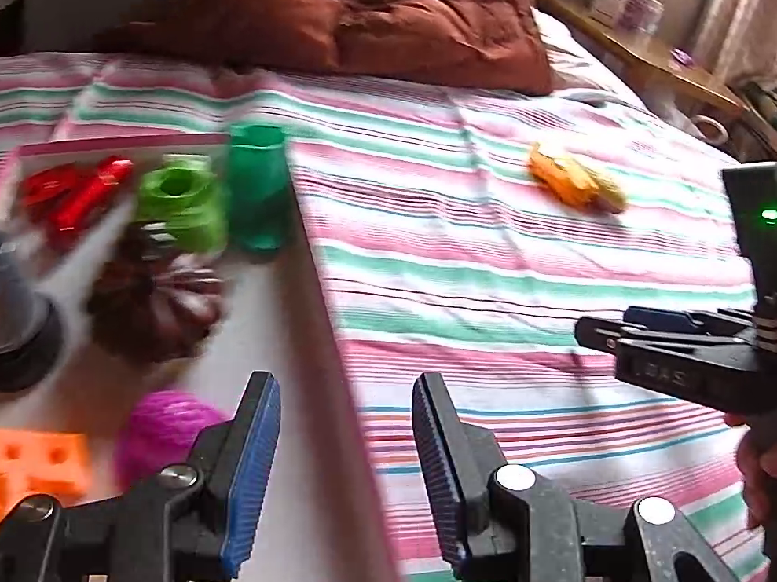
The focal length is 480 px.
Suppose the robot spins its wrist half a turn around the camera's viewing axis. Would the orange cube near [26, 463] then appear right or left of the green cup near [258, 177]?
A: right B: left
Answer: A
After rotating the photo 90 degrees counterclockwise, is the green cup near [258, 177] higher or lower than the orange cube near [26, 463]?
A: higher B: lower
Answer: A
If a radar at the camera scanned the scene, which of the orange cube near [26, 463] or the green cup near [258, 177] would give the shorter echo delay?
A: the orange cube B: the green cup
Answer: A
